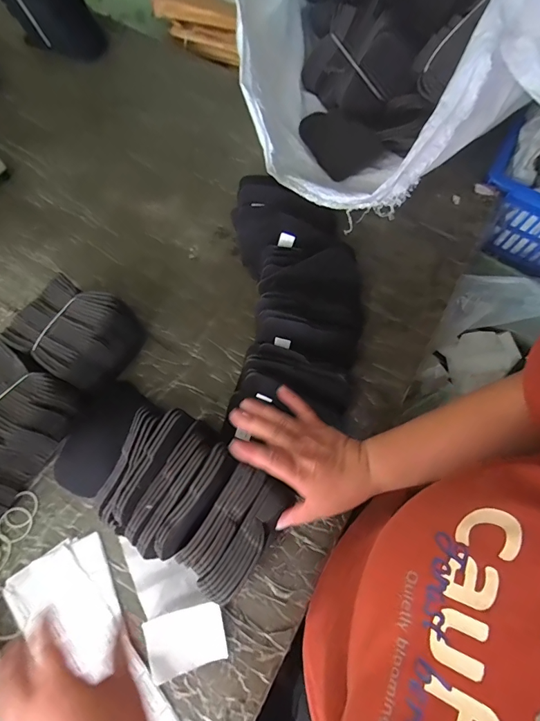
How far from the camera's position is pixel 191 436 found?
18.06 inches

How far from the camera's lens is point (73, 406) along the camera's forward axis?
1.704 feet

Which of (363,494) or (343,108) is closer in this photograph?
(363,494)

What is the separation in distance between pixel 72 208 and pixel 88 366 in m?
0.327

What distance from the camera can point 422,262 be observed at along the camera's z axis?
25.13 inches

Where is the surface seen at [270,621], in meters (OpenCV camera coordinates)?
(0.001, 0.307, 0.470)

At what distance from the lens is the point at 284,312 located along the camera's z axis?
0.515 meters

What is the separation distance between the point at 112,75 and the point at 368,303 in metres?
0.647

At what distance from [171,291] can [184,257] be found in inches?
2.53

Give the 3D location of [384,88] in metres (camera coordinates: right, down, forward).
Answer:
(0.189, -0.449, 0.648)

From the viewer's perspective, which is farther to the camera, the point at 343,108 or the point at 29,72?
the point at 29,72

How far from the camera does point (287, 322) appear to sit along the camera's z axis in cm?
51.2

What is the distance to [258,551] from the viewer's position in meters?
0.419

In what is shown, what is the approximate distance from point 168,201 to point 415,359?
18.95 inches

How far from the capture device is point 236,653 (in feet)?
1.502

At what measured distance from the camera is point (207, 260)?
64.4cm

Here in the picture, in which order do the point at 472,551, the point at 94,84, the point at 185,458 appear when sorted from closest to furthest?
the point at 472,551
the point at 185,458
the point at 94,84

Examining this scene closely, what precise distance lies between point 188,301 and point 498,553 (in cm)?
51.8

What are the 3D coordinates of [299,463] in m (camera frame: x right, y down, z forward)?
(0.030, 0.107, 0.409)

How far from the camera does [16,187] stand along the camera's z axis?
0.680m

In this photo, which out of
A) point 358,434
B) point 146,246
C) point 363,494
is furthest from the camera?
point 146,246

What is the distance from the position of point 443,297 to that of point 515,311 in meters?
0.217

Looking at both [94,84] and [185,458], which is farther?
[94,84]
